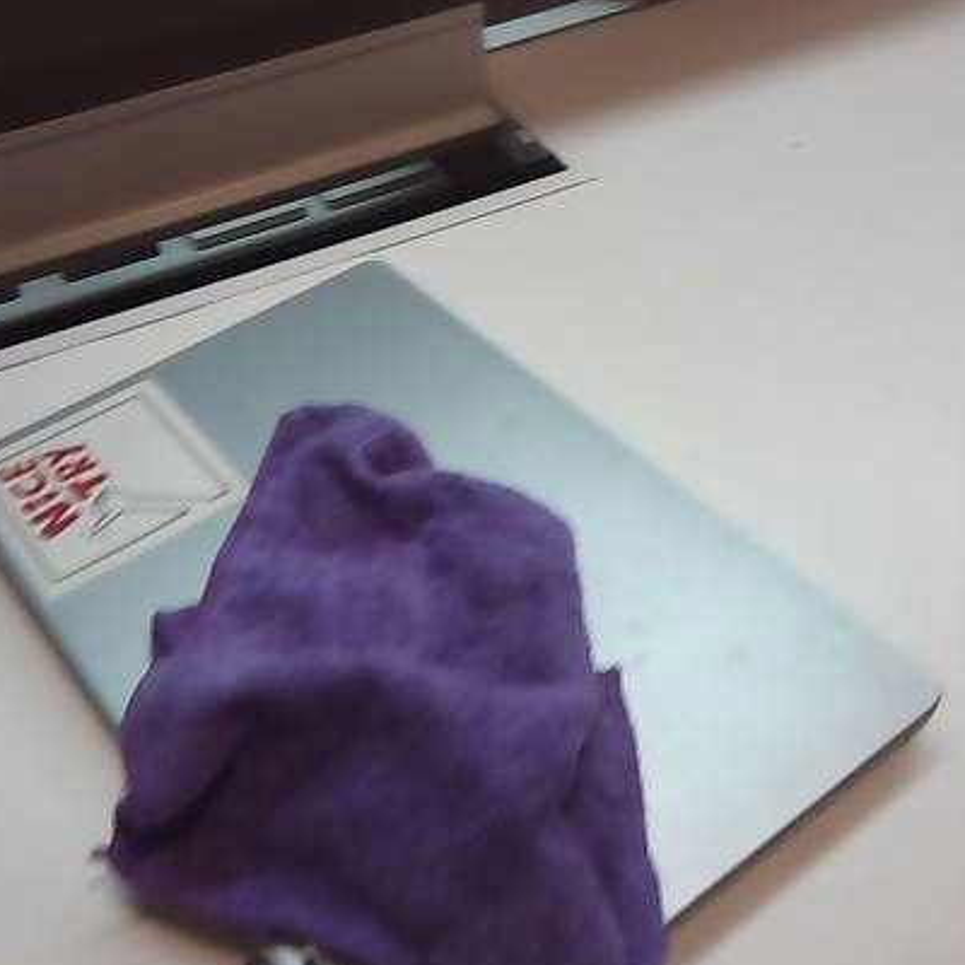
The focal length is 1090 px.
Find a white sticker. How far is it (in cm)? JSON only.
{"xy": [121, 474], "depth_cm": 45.5}
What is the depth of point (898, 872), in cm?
34.4
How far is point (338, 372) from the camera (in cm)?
48.6
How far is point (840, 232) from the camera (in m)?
0.561
